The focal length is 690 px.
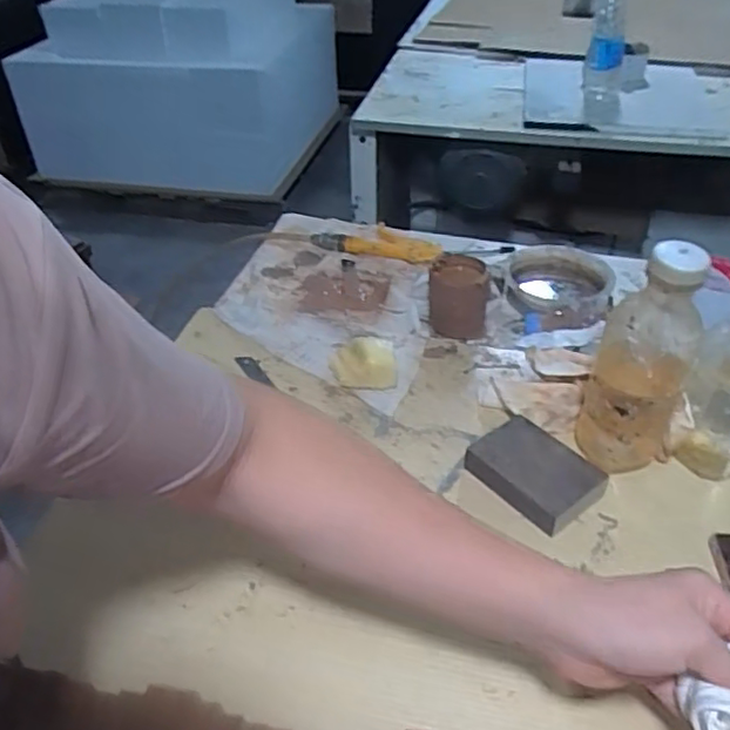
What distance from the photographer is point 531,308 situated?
31.10 inches

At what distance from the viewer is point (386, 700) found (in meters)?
0.464

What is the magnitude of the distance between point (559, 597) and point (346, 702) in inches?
6.97

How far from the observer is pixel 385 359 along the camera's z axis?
0.695 meters

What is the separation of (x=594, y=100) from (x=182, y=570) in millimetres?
1208

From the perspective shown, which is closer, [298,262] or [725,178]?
[298,262]

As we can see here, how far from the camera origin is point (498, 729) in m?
0.452

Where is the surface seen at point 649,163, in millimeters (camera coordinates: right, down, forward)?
(513, -363, 1250)

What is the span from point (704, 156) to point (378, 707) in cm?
113.6

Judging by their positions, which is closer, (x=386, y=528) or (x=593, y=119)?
(x=386, y=528)

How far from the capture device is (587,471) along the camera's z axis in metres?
0.580

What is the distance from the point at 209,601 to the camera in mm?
524

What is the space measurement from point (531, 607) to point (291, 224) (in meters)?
0.748

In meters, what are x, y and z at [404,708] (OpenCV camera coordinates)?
(0.026, 0.228, 0.460)

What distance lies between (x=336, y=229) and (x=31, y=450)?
2.574 feet

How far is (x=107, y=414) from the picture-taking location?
28.3 cm

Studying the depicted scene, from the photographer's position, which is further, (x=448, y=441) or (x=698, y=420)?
(x=448, y=441)

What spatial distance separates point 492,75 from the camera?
1552 mm

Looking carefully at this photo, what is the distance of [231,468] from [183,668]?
0.630 ft

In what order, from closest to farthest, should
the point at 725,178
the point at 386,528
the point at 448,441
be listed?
the point at 386,528 < the point at 448,441 < the point at 725,178

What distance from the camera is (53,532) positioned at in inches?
21.26

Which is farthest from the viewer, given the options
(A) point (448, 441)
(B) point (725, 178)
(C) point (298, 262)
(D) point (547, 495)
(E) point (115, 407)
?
(B) point (725, 178)

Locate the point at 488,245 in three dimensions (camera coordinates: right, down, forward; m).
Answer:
(0.173, -0.167, 0.970)
